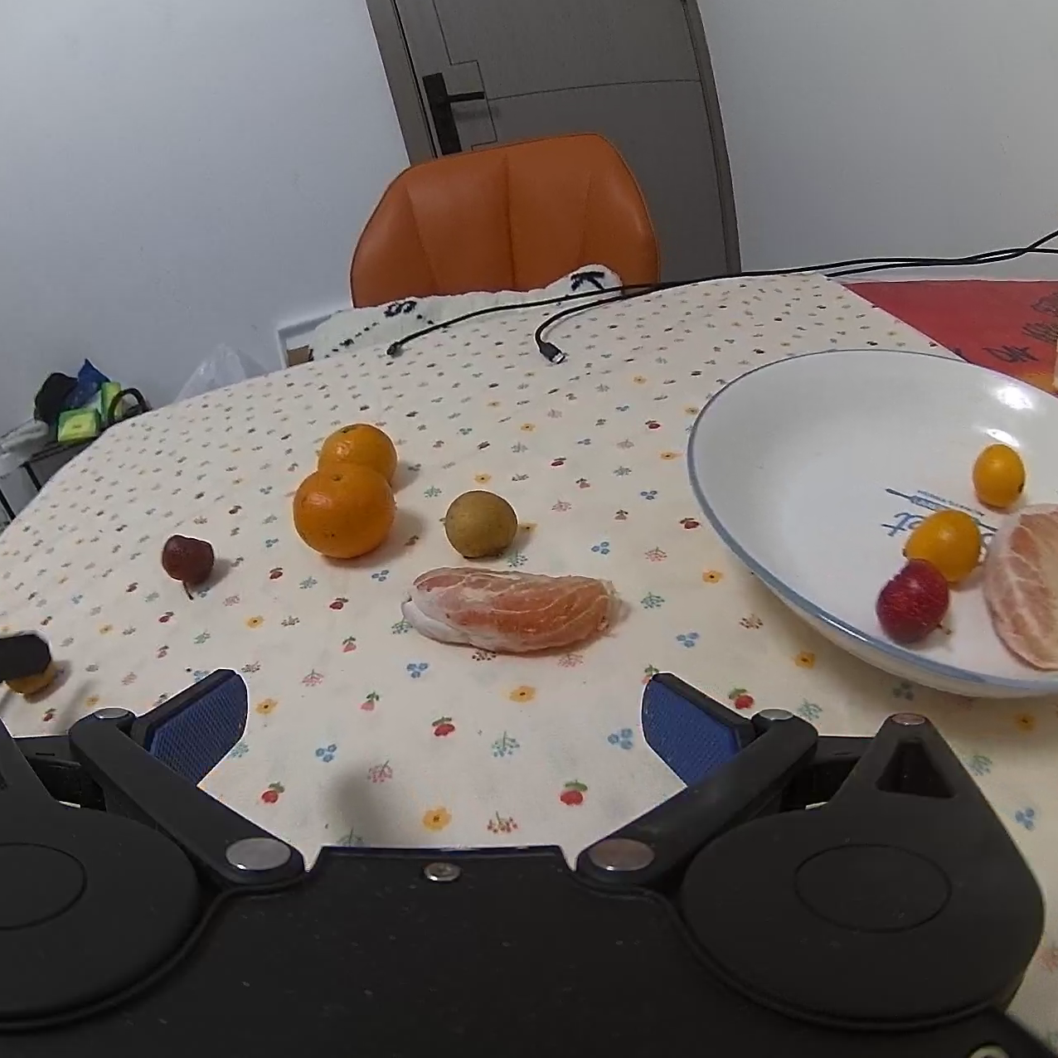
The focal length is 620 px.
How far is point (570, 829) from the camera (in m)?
0.144
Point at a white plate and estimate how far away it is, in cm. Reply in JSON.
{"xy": [822, 457], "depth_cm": 22.9}
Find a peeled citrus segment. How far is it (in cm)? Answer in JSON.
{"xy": [490, 610], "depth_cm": 19.4}
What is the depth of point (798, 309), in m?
0.407
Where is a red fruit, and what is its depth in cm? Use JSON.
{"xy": [909, 607], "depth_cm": 14.1}
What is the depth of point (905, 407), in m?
0.225
